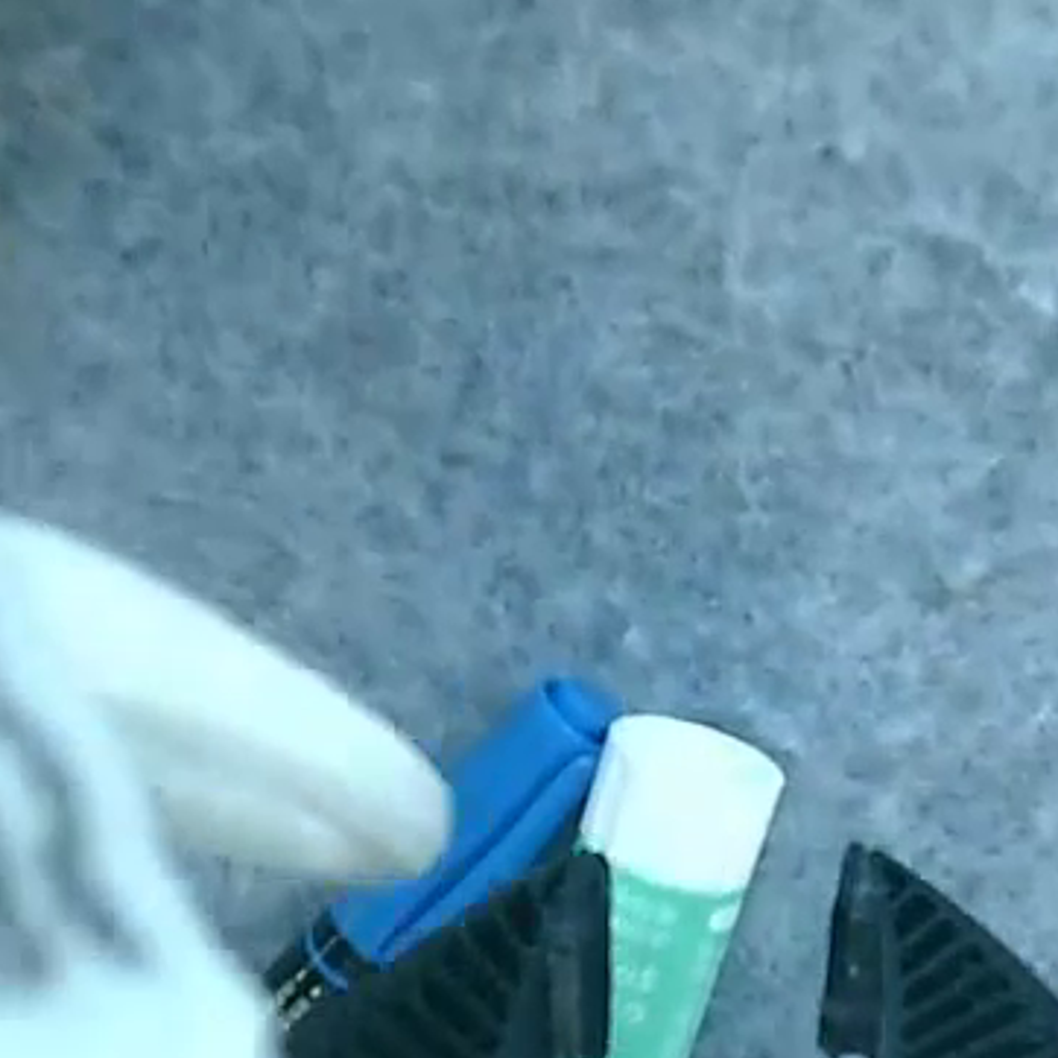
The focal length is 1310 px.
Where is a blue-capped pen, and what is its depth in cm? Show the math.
Location: (521, 778)
Edges: (323, 989), (612, 699)
Apparent size = sqrt((612 - 323)^2 + (989 - 699)^2) = 409 px
Actual size ≈ 5.0 cm
Depth = focal length * actual size / apparent size = 1310 * 5.0 / 409 = 16.0 cm
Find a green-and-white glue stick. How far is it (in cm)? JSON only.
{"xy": [679, 813], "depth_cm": 14.1}
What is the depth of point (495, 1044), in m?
0.102
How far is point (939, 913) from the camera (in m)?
0.118
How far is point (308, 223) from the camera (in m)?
0.153
